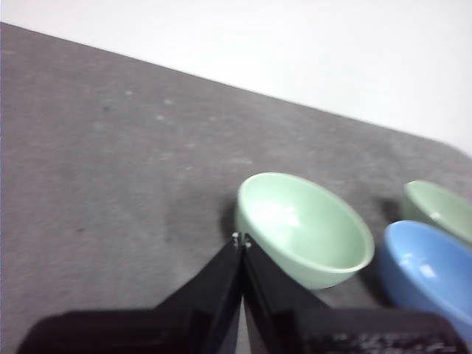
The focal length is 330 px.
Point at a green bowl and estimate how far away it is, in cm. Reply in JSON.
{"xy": [313, 235], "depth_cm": 37.1}
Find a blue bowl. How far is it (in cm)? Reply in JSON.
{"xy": [425, 265], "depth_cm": 39.9}
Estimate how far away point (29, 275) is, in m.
0.234
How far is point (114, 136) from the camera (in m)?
0.421
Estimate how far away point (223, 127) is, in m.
0.570
